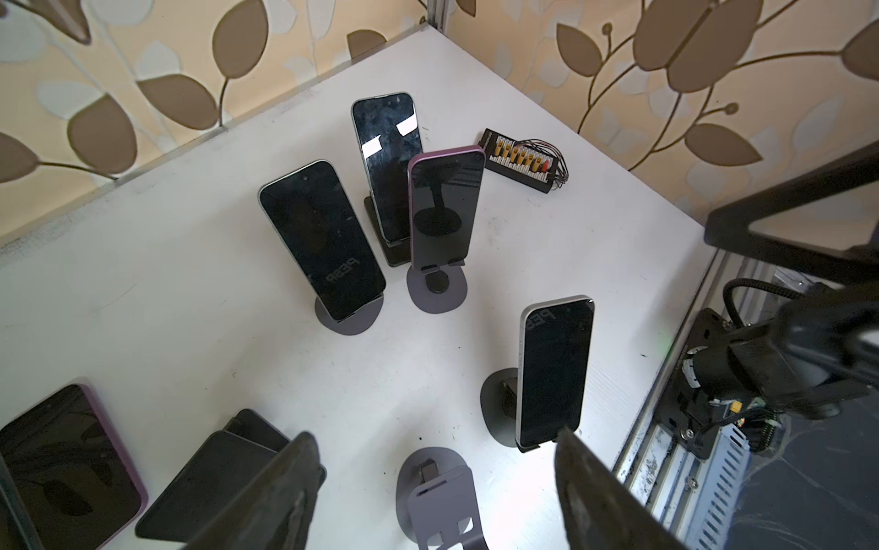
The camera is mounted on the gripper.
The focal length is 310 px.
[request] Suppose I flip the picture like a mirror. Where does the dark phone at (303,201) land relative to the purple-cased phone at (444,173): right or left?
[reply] Right.
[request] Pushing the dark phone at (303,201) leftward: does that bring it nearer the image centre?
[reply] No.
